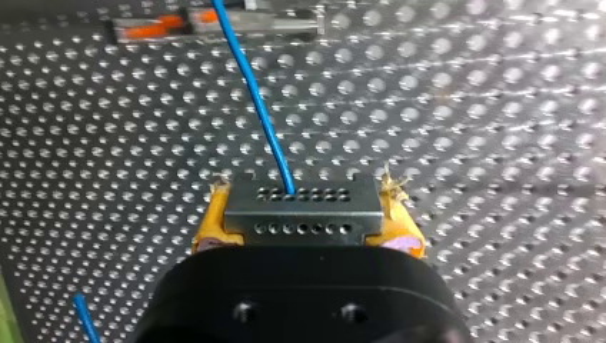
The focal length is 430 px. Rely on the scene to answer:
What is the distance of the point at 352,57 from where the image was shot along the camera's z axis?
275 millimetres

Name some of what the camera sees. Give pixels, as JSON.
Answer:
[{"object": "blue cable", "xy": [255, 100]}, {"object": "connector", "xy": [302, 207]}]

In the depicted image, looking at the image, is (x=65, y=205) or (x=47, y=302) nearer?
(x=65, y=205)

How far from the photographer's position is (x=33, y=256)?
44.3 cm

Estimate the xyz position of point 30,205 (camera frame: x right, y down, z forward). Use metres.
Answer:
(-0.263, 0.028, 0.417)

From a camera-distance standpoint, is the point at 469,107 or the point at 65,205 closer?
the point at 469,107

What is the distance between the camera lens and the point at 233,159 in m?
0.329

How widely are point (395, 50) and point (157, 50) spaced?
0.566 feet

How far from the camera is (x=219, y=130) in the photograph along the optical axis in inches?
12.74

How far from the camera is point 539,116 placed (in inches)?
9.98

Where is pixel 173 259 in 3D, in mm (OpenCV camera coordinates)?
(-115, 74, 384)

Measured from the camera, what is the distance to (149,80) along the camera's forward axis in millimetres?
328

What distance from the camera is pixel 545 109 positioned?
0.251 metres

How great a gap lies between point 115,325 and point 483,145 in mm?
392

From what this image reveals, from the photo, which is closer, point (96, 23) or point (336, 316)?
point (336, 316)

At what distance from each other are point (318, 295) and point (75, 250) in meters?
0.416

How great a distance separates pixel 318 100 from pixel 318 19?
0.052 m

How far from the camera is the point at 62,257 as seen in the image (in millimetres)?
429
